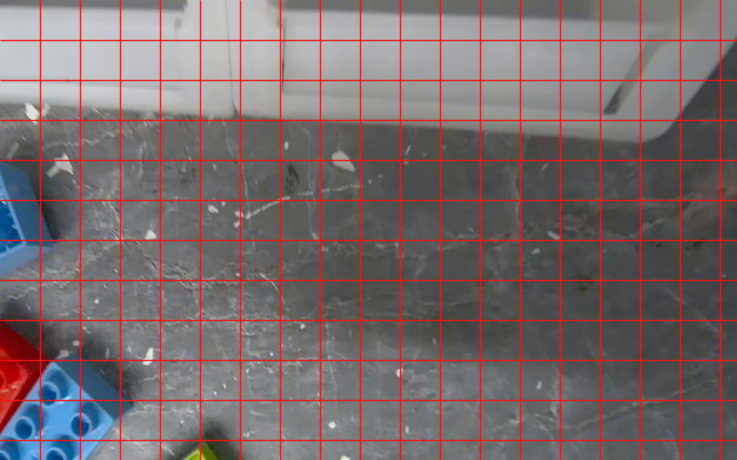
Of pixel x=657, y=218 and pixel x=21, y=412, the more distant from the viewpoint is pixel x=657, y=218.
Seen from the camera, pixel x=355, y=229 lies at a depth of 18.1 cm.
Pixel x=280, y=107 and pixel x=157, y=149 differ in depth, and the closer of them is pixel x=280, y=107.
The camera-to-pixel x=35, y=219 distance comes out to 15.9 cm.
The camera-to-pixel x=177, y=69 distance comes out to 14.2 cm.
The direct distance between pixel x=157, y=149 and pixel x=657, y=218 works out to 17.4 cm.
